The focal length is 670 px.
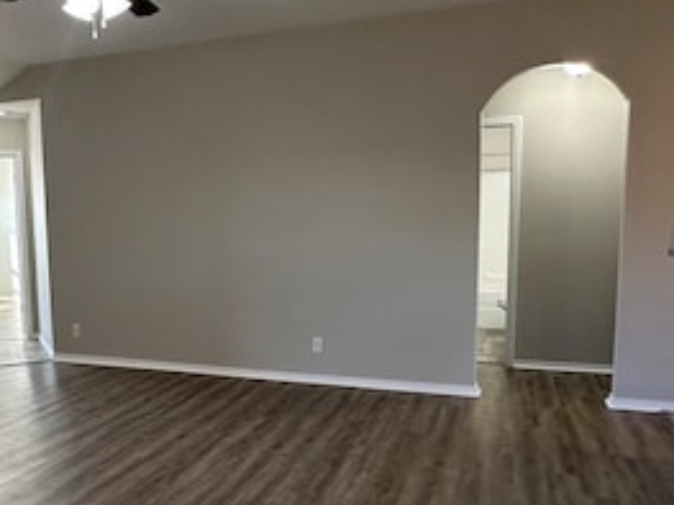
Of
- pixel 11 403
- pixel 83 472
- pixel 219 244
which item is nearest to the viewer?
pixel 83 472

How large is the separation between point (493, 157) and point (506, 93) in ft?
3.34

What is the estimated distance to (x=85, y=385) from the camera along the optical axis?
17.1ft

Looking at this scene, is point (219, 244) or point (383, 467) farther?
point (219, 244)

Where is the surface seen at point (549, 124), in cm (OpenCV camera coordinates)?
(166, -101, 596)

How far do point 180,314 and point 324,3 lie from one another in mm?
2756

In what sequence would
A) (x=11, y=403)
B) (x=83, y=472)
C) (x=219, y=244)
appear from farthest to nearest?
1. (x=219, y=244)
2. (x=11, y=403)
3. (x=83, y=472)

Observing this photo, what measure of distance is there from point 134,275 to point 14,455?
2.43 metres

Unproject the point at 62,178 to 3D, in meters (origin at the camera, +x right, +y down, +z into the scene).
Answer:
(-2.56, -0.68, 5.93)

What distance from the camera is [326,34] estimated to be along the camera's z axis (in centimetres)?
523

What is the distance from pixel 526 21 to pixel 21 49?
3808mm

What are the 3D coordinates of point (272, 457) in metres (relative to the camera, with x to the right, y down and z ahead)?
(-0.39, 1.18, 3.75)

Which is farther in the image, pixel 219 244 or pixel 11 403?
pixel 219 244

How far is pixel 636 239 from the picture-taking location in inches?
189

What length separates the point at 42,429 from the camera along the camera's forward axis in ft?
13.4

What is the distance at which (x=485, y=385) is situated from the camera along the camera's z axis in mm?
5446

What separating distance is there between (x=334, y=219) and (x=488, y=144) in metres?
2.23

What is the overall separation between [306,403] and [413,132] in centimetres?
212

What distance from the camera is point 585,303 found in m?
5.97

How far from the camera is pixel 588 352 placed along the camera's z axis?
6004 millimetres

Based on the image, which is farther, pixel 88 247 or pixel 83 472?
pixel 88 247

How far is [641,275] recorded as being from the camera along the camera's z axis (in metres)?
4.81

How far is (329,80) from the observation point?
206 inches
